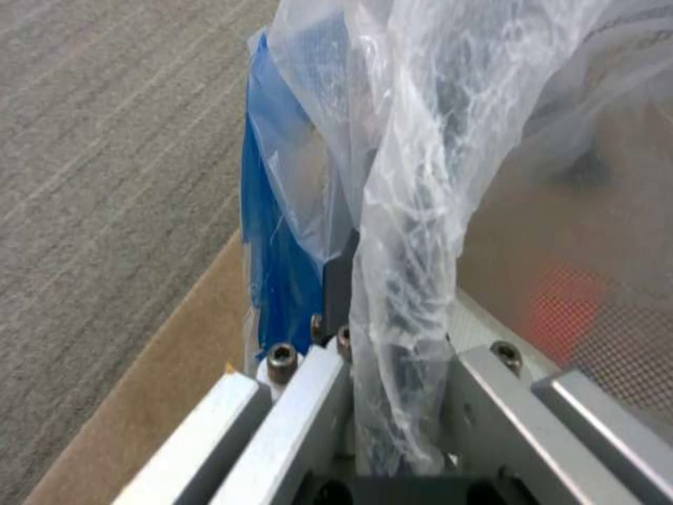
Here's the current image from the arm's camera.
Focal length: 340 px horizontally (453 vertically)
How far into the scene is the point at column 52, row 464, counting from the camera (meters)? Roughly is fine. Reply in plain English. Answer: From where the picture was taken, the point at column 52, row 464 is about 0.42 meters away.
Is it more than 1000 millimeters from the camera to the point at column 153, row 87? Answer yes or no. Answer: No.
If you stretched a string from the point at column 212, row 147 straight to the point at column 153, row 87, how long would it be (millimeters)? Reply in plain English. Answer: Between the point at column 212, row 147 and the point at column 153, row 87, the distance is 161 millimeters.
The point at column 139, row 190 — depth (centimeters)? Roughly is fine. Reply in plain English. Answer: The camera sees the point at column 139, row 190 at a depth of 57 centimeters.
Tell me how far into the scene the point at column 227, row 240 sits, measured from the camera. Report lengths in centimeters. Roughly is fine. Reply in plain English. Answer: The range from the camera to the point at column 227, row 240 is 56 centimeters.
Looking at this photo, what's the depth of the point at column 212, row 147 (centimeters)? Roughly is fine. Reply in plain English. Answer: Measured from the camera, the point at column 212, row 147 is 63 centimeters away.
